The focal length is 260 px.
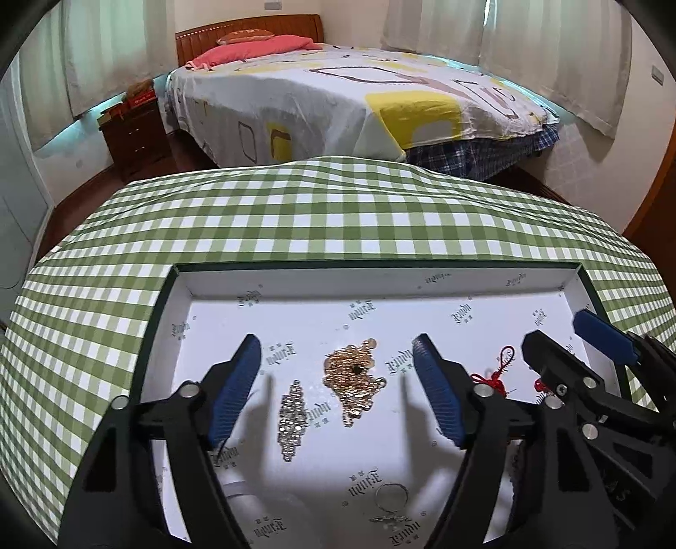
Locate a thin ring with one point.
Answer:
(392, 493)

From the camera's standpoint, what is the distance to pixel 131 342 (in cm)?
14.5

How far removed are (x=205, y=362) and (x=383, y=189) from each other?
9.16 inches

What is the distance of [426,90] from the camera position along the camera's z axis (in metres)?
0.36

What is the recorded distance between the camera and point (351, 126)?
0.30 m

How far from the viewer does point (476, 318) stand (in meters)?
0.16

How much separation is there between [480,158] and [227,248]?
0.60 metres

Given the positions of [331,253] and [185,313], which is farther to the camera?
[331,253]

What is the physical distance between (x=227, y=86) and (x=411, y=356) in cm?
77.7

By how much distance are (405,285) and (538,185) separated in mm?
1628

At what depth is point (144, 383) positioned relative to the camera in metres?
0.10

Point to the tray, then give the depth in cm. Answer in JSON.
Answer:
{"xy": [499, 281], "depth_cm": 16.5}

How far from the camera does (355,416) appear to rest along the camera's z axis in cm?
12.5

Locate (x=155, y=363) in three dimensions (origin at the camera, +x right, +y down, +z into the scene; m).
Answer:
(-0.106, 0.053, 0.117)

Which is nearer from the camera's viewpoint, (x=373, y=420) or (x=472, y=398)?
(x=472, y=398)

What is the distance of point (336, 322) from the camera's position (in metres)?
0.16

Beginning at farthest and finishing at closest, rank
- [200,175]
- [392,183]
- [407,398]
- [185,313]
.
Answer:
[200,175], [392,183], [185,313], [407,398]

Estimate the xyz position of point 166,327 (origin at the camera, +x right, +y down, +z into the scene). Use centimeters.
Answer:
(-10.6, 3.4, 13.3)

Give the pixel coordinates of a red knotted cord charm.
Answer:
(495, 376)

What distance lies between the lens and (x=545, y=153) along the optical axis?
1.02m
